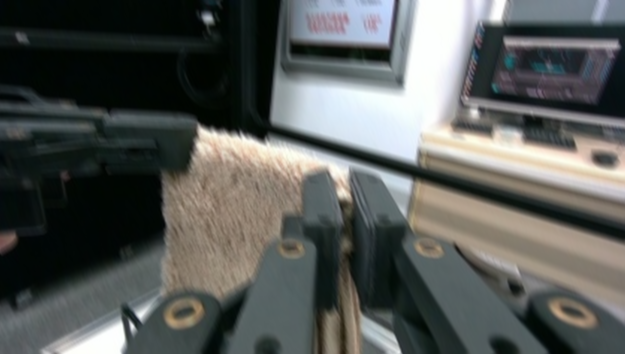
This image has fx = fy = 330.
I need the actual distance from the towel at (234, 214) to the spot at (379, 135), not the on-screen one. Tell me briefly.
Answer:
Around 123.2 cm.
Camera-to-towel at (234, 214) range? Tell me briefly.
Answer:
16.3 cm or so.
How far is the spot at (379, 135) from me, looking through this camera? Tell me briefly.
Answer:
I'd estimate 134.0 cm.
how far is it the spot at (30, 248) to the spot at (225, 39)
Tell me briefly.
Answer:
Just about 111.4 cm.
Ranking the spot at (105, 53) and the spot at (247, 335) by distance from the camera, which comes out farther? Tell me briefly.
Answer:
That's the spot at (105, 53).
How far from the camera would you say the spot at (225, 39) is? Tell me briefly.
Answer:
Its depth is about 129.8 cm.
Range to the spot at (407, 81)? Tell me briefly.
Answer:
Roughly 120.9 cm.
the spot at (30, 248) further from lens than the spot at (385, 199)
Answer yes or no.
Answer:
Yes.
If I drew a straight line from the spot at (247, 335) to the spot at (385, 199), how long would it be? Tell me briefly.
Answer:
~5.4 cm
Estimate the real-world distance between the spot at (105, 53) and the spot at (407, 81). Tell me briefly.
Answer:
They're about 106.1 cm apart.
